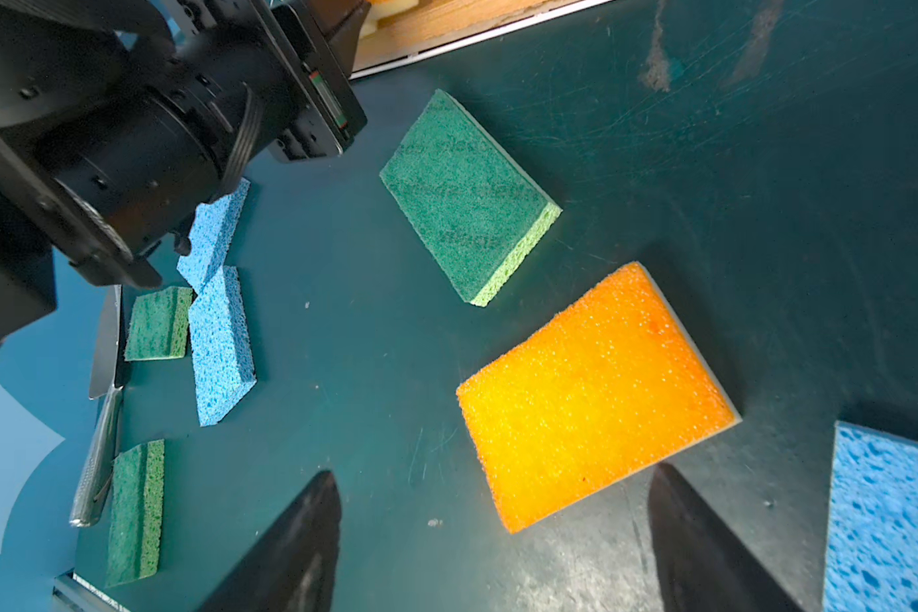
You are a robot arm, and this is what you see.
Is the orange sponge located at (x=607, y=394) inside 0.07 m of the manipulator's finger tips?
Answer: No
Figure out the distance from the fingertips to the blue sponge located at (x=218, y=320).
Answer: About 0.416 m
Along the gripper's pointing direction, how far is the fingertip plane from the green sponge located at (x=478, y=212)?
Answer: About 0.172 m
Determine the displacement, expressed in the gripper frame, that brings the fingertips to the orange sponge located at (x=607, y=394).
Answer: 0.053 m to the right; 0.053 m down; 0.084 m forward
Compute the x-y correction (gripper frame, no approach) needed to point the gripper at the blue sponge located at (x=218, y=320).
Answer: 0.255 m to the left; 0.162 m down
